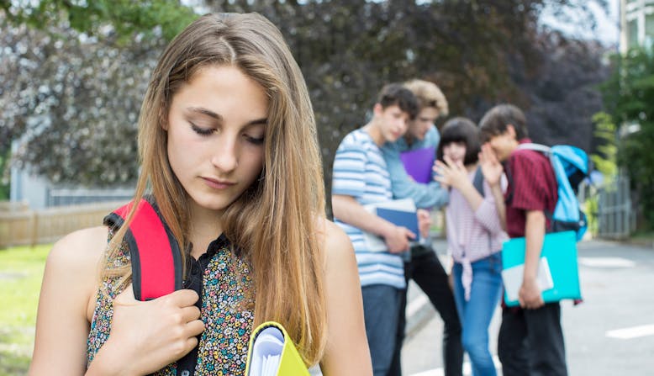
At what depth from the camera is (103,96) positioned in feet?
50.0

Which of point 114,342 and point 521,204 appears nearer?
point 114,342

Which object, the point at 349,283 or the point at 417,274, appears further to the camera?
the point at 417,274

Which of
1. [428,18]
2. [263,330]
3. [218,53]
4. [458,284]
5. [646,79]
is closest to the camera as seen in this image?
[263,330]

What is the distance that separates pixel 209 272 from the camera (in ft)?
5.35

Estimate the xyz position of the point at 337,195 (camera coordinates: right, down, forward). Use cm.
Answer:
(6, 4, 428)

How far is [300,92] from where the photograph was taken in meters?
1.68

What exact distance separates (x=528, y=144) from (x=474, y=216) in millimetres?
662

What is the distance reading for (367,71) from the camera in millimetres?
10648

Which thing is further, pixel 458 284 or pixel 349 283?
pixel 458 284

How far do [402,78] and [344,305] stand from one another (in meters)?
11.2

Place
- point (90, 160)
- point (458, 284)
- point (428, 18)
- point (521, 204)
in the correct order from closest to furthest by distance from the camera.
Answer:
point (521, 204)
point (458, 284)
point (428, 18)
point (90, 160)

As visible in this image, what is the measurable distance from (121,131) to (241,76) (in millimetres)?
14764

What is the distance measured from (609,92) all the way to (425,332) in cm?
1580

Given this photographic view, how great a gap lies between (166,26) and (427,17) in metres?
8.81

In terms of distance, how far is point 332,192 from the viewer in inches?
172

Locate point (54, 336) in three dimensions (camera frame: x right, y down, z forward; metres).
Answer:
(-0.54, 0.29, 1.54)

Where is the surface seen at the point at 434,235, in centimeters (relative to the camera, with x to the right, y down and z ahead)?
(351, 154, 2558)

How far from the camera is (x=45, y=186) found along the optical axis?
92.6 ft

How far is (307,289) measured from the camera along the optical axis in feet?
5.22

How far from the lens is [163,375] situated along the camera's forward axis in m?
1.54

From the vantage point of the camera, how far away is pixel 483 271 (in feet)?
15.7

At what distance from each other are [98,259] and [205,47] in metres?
0.48
